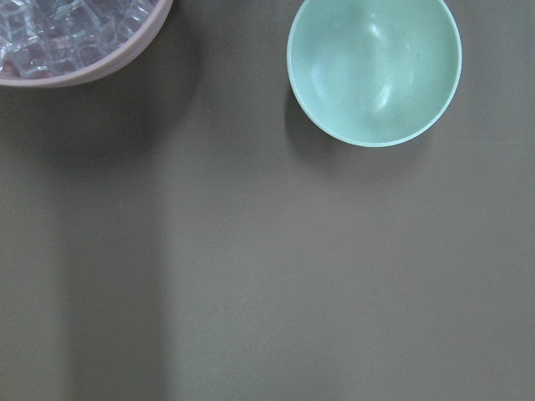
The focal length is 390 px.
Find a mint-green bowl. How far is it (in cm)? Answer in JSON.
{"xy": [374, 70], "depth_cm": 34.4}
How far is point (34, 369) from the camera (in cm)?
33.9
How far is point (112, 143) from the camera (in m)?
0.34
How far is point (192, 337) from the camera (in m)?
0.35
